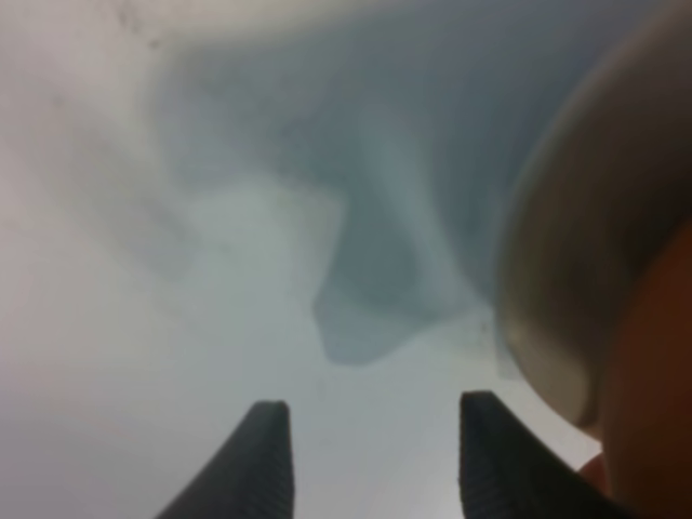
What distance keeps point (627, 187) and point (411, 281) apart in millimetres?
40

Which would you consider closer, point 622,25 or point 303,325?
point 622,25

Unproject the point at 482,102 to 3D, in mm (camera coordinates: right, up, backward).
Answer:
(21, 24, -98)

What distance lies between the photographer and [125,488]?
17.7 centimetres

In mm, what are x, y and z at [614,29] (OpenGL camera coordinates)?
(38, 33, -91)

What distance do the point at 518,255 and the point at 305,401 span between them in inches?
2.34

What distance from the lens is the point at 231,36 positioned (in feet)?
0.319

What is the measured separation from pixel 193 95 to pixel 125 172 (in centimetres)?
2.0

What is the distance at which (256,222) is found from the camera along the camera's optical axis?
0.383 ft

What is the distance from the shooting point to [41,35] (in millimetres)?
100

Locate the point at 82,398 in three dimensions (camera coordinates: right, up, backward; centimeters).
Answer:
(-6.1, -3.2, -15.5)

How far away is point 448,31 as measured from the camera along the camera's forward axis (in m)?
0.092

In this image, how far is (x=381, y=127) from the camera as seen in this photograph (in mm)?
103

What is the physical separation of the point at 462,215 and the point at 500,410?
0.033 m

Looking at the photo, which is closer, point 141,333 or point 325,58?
point 325,58

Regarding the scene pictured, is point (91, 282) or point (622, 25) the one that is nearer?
point (622, 25)

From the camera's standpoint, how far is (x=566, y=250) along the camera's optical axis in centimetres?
11.2

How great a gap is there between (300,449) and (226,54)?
9.6cm

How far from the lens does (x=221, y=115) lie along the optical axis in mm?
105

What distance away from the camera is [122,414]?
157mm

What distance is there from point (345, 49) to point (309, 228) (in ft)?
0.109
